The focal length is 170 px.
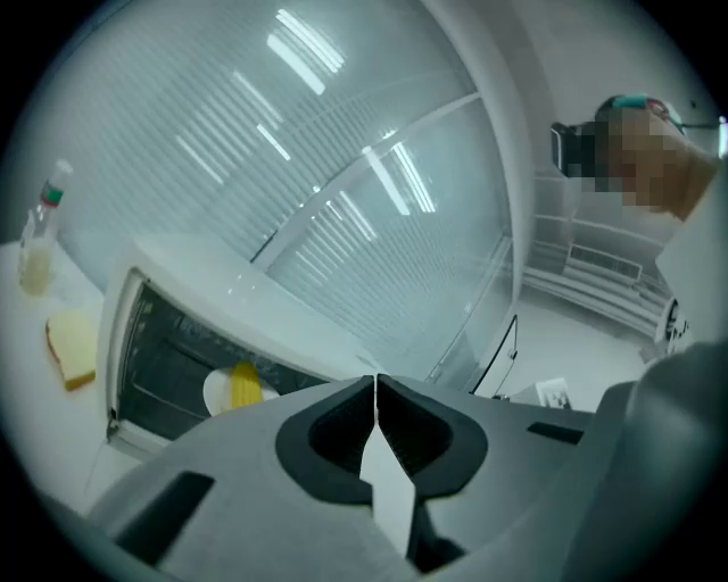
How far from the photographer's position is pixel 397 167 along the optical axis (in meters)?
0.448

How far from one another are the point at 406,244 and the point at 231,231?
50.0 centimetres

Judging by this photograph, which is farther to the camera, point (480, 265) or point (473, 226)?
point (480, 265)

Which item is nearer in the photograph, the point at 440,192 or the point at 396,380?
the point at 396,380

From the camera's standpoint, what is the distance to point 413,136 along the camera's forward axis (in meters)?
0.434

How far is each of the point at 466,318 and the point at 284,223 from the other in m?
1.143

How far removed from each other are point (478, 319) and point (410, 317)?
81.4cm

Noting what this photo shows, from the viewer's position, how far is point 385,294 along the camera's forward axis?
0.583 metres

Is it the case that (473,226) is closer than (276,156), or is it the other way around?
(276,156)

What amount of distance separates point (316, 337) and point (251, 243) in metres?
0.253

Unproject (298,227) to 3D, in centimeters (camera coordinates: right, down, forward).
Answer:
(-15.4, -14.4, 35.6)

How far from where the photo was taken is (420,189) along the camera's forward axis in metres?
0.522

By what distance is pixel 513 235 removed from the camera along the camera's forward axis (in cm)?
110.1

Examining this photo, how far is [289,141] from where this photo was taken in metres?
0.282

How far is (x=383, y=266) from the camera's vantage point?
543 millimetres

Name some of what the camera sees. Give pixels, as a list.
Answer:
- food (242,385)
- white plate (218,393)
- small bottle (38,233)

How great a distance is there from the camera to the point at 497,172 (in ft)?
2.645

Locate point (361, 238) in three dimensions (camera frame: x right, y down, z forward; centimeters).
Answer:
(-1.8, -15.2, 46.9)
